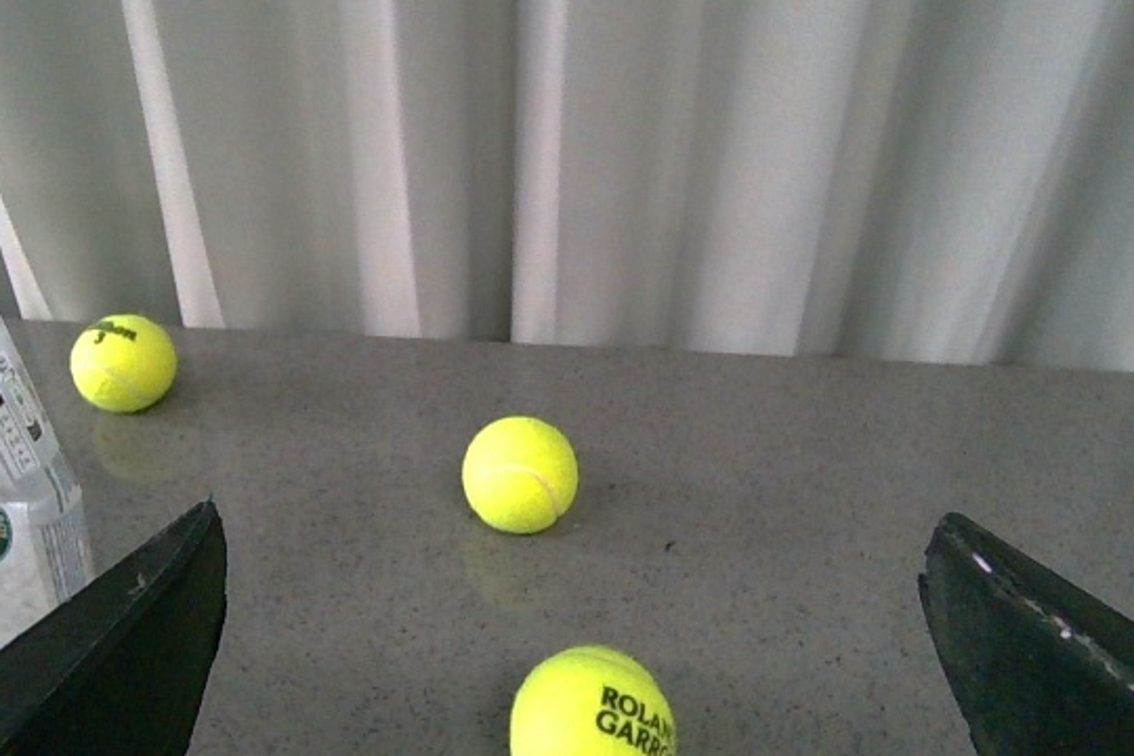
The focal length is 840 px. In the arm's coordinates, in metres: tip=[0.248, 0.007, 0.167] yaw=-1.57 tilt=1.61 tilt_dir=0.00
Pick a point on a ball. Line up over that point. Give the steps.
Ball: pixel (593, 736)
Spot straight below the gripper: below the picture
Gap right in the picture ≈ 0.024 m
Gap up in the picture ≈ 0.129 m
Picture right, in the arm's axes = (cos(yaw), sin(yaw)) = (cos(-1.57), sin(-1.57)) = (0.001, -1.000)
Picture up, in the arm's axes = (-sin(yaw), cos(yaw)) = (1.000, 0.001)
Move = gap right × picture right + gap up × picture up = 0.024 × (0.001, -1.000) + 0.129 × (1.000, 0.001) = (0.129, -0.024) m
New position = tip + move = (0.248, 0.007) + (0.129, -0.024) = (0.377, -0.017) m
Distance to move = √(0.129² + (-0.024)²) = 0.131 m
Lined up to begin with (within 0.02 m)? 0.131 ≥ 0.02, so no
